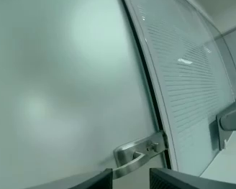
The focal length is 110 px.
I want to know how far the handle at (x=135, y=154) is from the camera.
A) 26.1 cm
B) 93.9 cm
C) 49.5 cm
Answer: A
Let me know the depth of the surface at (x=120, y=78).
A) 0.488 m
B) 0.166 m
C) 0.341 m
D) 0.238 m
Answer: C
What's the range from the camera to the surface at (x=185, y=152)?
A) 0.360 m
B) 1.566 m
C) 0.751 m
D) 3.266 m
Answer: A
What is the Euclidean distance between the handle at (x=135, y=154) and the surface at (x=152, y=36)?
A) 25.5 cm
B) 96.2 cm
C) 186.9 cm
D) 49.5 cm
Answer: D
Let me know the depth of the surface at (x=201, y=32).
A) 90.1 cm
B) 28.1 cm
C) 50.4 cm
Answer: A
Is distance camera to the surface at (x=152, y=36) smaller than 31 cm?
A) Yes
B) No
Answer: B
